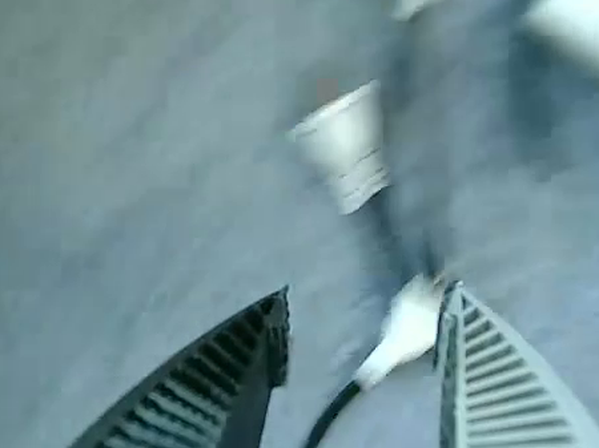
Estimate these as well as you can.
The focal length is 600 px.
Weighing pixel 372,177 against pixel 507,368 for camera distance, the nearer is pixel 507,368.
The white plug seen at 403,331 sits 25.3 centimetres from the camera.
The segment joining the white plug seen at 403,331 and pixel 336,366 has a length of 3.4 centimetres.
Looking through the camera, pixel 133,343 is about 28.2 centimetres away.
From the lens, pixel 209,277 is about 27.0 centimetres away.
